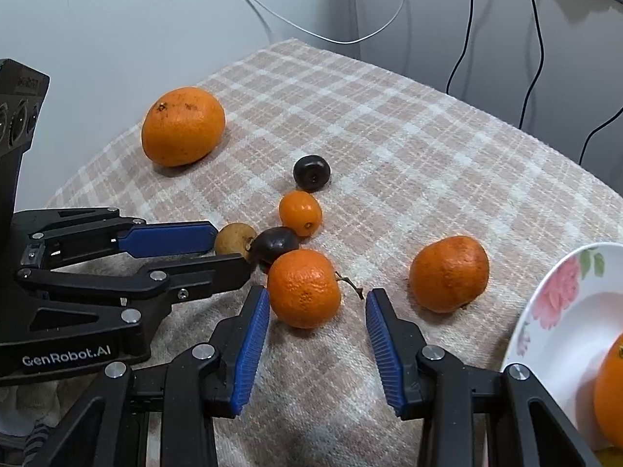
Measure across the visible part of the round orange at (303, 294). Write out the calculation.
Actual size ≈ 3.6 cm
Opposite edges: (293, 251), (312, 327)
Size in pixels = √((312 - 293)² + (327 - 251)²) = 78 px
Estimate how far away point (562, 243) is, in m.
0.147
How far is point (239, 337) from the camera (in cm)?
8.4
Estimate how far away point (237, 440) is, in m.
0.110
